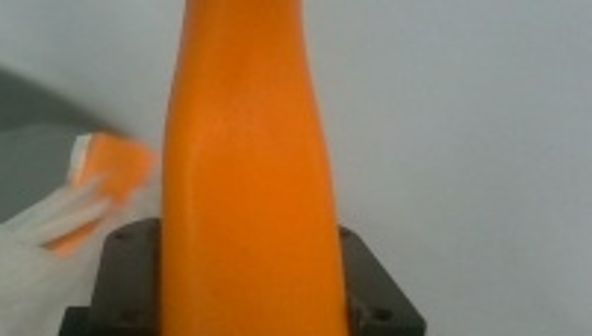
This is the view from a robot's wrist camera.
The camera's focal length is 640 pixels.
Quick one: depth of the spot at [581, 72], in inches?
The spot at [581, 72] sits about 7.1 inches away.

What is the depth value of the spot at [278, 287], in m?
I'd say 0.079 meters.

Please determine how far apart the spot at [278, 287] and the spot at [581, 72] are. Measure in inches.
approx 5.1 inches

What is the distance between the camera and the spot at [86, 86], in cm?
About 17.7 centimeters from the camera.

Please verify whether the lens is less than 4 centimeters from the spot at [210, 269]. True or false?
False

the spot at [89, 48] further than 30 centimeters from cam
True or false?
False

